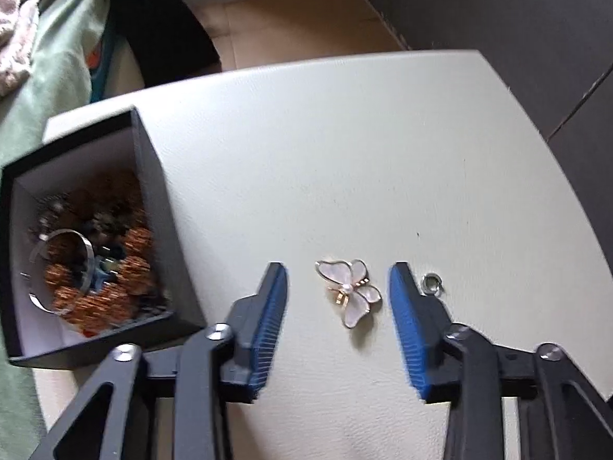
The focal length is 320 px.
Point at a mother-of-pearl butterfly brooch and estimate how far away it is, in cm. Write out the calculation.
Position in the image: (346, 278)
Opposite edges: (337, 260), (365, 315)
Size in the image = √((365 − 337)² + (315 − 260)²) = 62 px
Real size ≈ 3.5 cm
Depth = focal length × real size / size in the image = 320 × 3.5 / 62 = 18.1 cm
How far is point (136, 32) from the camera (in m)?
0.505
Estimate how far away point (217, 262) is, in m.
0.170
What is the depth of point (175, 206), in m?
0.181
